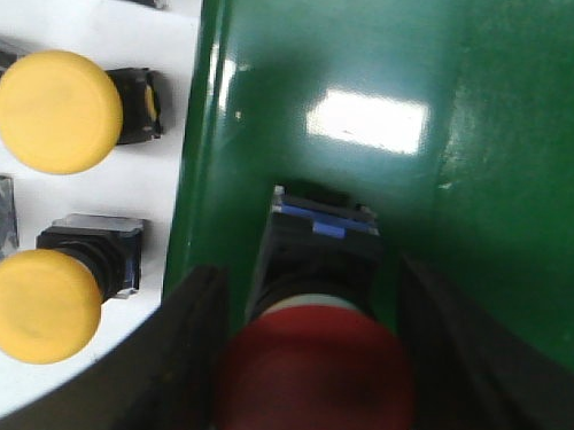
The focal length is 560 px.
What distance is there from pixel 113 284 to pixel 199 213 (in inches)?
2.27

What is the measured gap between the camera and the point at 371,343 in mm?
108

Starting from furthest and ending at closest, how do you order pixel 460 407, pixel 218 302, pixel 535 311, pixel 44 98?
pixel 535 311
pixel 44 98
pixel 218 302
pixel 460 407

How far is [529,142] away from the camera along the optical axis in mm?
182

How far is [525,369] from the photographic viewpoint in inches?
3.15

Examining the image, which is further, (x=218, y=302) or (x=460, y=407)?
(x=218, y=302)

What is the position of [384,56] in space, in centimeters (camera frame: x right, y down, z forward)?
(3.1, -5.1, 17.6)

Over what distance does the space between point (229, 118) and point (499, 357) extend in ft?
0.394

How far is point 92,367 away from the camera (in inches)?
3.22

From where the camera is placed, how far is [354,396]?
4.19 inches

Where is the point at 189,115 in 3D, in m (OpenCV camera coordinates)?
(-0.032, -0.033, 0.185)

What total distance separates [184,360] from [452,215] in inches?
4.82

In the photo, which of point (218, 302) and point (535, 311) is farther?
point (535, 311)

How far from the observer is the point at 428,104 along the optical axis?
0.589 feet

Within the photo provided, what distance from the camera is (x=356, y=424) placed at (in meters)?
0.106

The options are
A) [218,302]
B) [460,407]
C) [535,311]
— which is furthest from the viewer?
[535,311]

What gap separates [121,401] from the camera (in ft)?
0.234

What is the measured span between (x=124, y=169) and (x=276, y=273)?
0.132m

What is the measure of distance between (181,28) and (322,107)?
0.092 meters

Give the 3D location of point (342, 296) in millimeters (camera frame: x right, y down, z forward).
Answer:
(12, 18, 127)

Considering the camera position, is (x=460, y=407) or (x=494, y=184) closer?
(x=460, y=407)

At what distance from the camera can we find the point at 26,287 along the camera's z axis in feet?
0.608

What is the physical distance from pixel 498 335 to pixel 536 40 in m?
0.122
